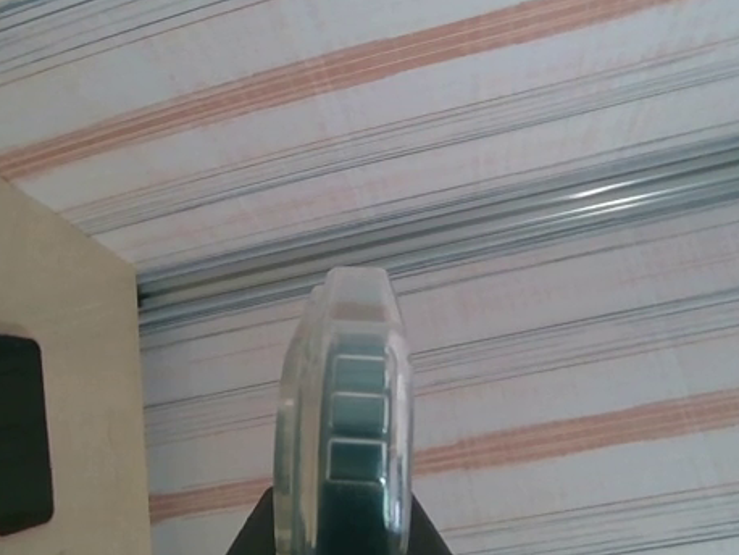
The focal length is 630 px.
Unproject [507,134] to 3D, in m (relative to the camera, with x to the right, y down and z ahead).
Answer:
(0.130, -0.135, 0.613)

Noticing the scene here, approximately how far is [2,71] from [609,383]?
629 millimetres

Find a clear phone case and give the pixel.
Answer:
(299, 399)

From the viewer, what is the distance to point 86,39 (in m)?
0.406

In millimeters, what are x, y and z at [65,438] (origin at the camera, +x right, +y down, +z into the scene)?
(-265, 140, 525)

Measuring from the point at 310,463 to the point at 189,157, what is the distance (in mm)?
515

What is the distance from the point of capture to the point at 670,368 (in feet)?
2.242

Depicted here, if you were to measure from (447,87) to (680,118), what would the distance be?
26.5 cm

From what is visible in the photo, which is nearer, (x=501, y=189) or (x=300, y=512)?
(x=300, y=512)

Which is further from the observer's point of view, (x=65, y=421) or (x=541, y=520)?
(x=541, y=520)

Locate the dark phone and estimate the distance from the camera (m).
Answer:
(16, 434), 0.450 m

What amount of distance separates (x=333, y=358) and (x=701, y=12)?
1.759 feet

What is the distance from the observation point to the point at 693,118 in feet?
2.121

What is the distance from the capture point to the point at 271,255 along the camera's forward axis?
752 mm

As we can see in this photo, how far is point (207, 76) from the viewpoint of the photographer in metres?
0.463

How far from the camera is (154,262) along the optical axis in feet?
2.400

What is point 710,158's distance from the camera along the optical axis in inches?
28.04

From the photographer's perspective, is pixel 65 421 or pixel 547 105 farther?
pixel 547 105

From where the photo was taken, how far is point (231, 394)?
2.422ft
